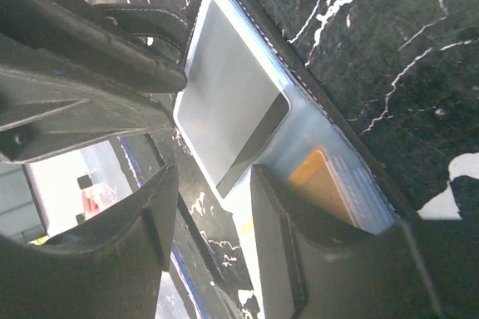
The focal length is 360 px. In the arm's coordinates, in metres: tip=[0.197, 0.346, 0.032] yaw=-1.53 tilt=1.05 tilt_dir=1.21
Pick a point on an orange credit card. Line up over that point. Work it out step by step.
Orange credit card: pixel (313, 181)
Spot straight below the gripper: (239, 161)
Error right in the picture ≈ 0.042 m
Error up in the picture ≈ 0.019 m (measured parallel to the ground, though from here the point appears below the landing spot)
Picture right, in the arm's axes = (cos(yaw), sin(yaw)) = (cos(-1.53), sin(-1.53)) = (0.041, -0.999)
Picture up, in the arm's axes = (-sin(yaw), cos(yaw)) = (0.999, 0.041)
Move = error right · picture right + error up · picture up = 0.042 · (0.041, -0.999) + 0.019 · (0.999, 0.041) = (0.021, -0.041) m
New position = tip + move = (0.197, 0.346) + (0.021, -0.041) = (0.218, 0.305) m
Distance to move = √(0.021² + (-0.041)²) = 0.046 m
Lined up before the move (within 0.02 m)? 0.046 ≥ 0.02, so no
